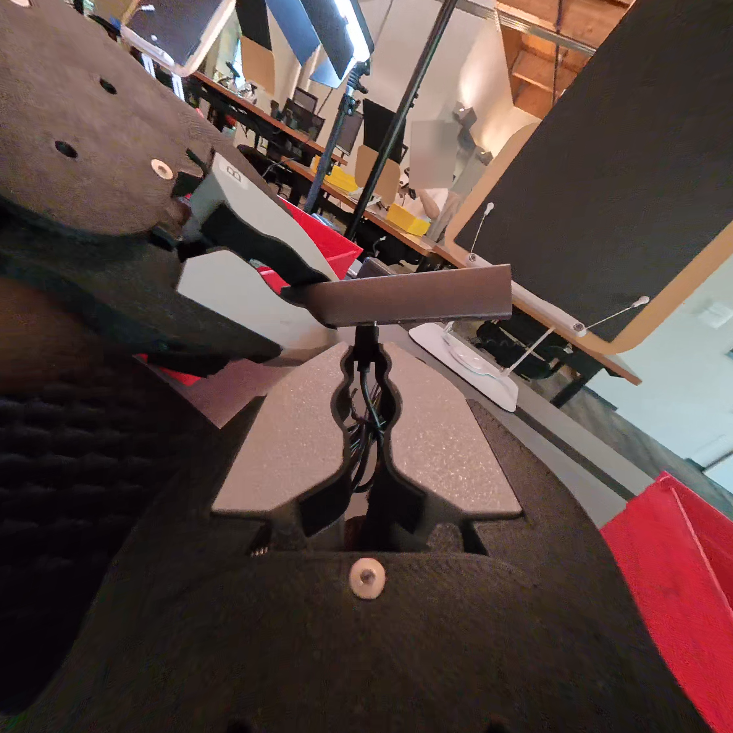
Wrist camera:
The surface at <511, 261> has a depth from the camera of 48.8 cm.
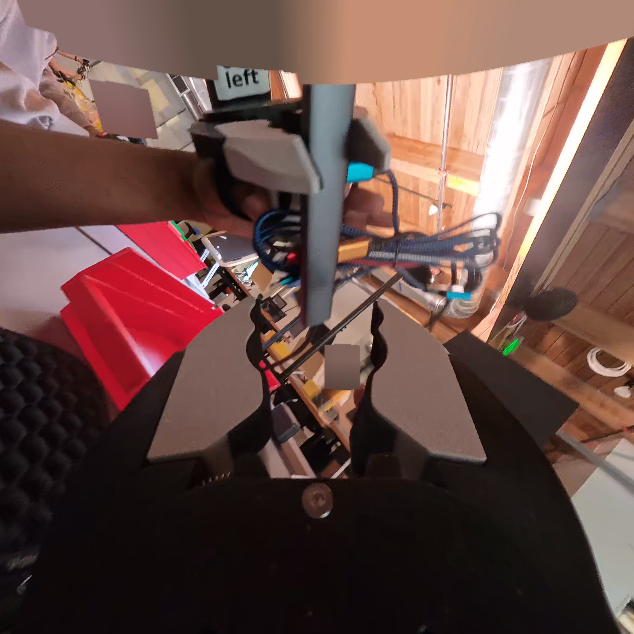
The gold plug at <353, 250> has a depth from the camera of 14.7 cm.
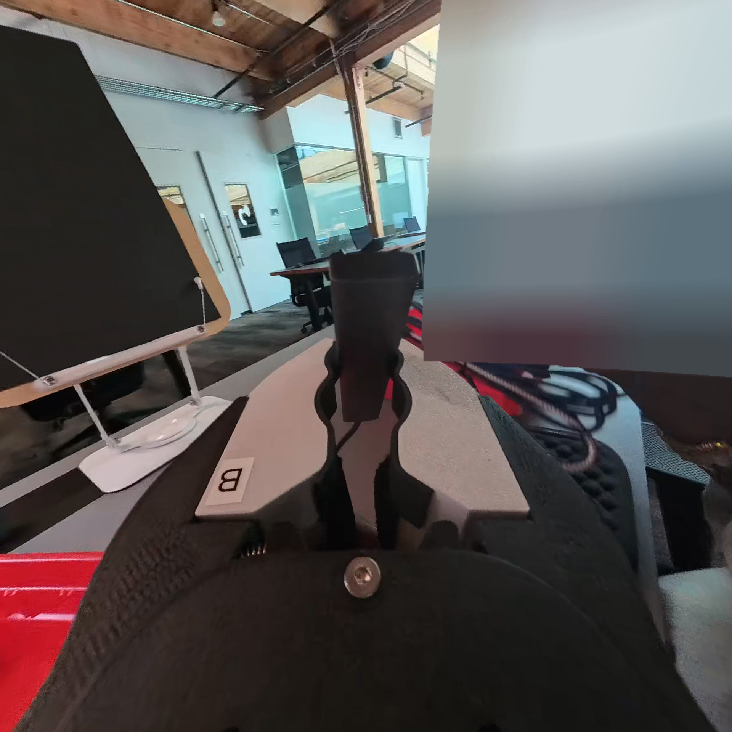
The black foam mat at <594, 483> has a depth from the camera of 27.4 cm.
